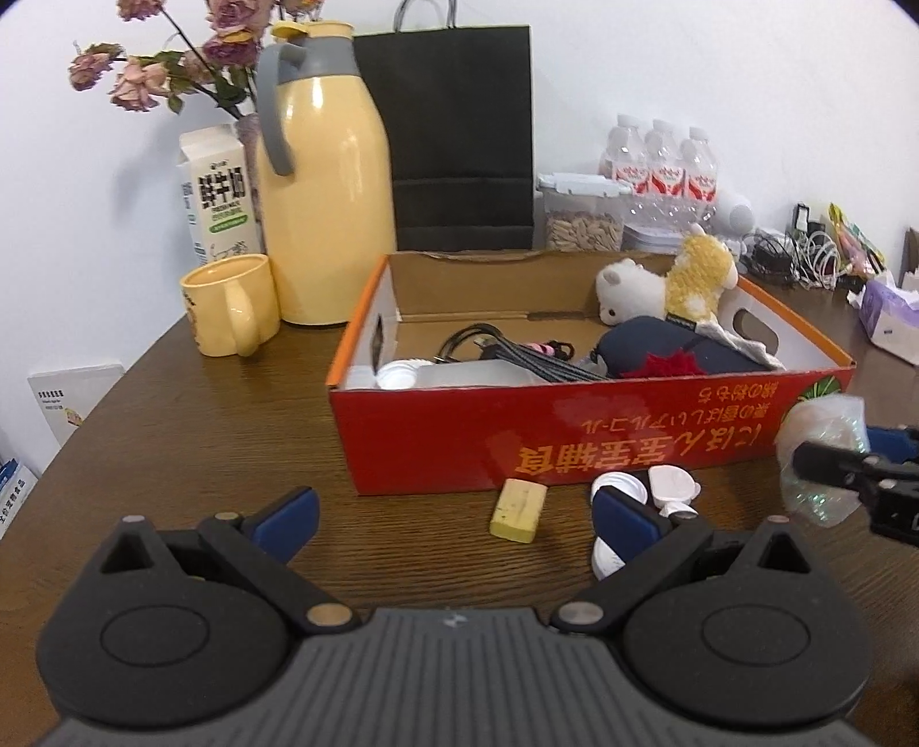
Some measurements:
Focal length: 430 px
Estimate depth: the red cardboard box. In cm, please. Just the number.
20.3

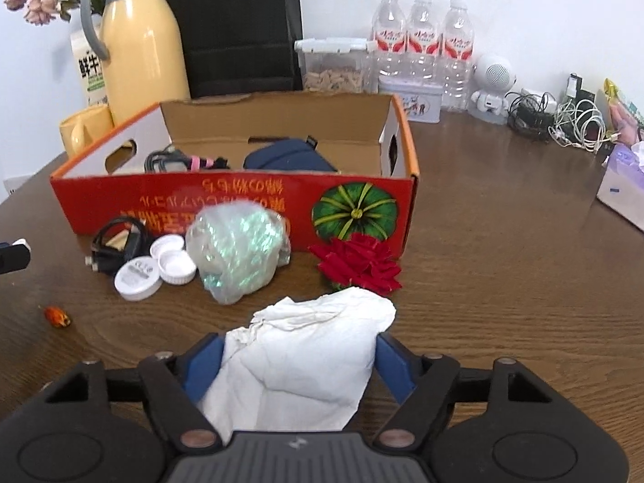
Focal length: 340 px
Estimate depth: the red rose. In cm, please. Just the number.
20.3

